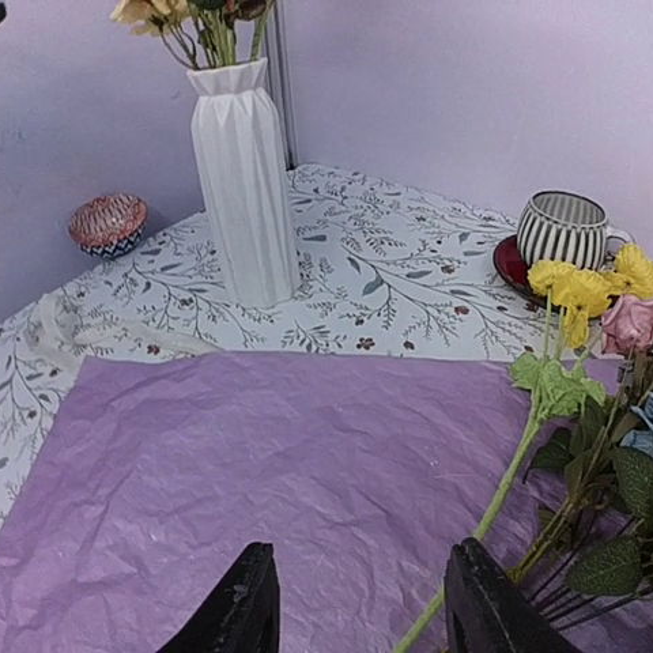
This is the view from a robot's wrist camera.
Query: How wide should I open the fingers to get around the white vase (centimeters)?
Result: ~7.7 centimetres.
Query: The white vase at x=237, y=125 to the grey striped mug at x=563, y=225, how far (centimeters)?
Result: ~31.6 centimetres.
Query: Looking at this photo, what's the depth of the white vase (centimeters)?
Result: ~35.1 centimetres.
